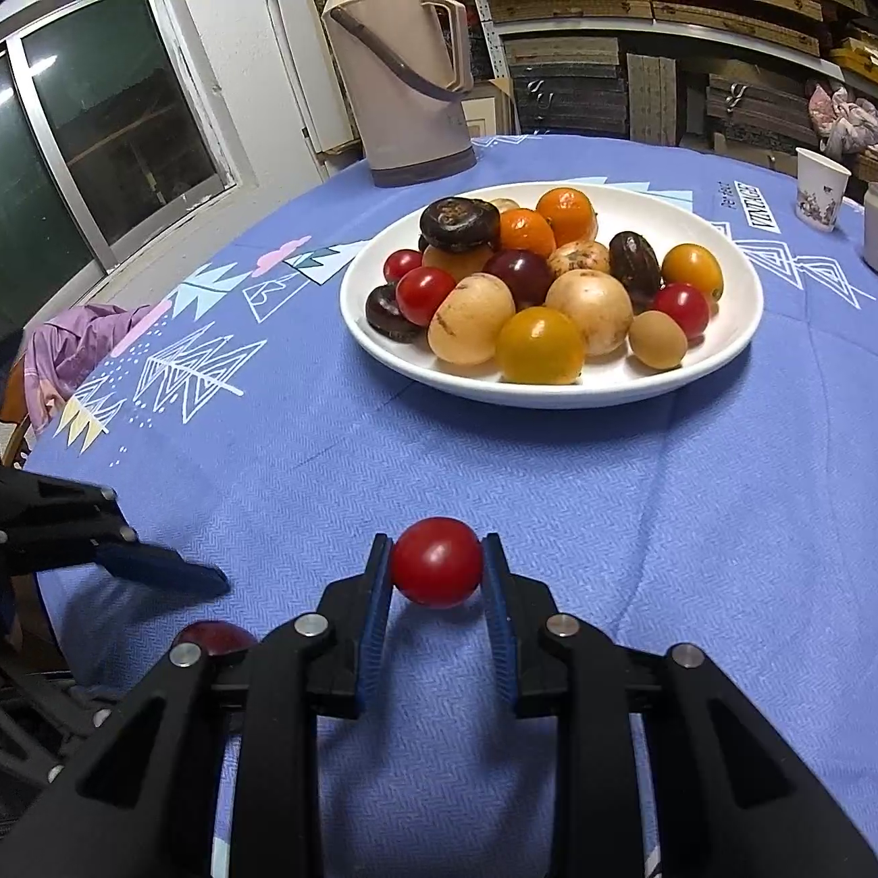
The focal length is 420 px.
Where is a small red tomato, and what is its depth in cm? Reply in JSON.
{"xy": [437, 562], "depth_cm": 10.8}
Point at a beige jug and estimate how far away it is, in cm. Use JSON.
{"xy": [404, 88], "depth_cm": 37.5}
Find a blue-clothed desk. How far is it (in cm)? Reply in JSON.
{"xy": [744, 512], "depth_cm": 13.1}
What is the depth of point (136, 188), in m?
0.913
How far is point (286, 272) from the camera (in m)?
0.372
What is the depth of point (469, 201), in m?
0.208
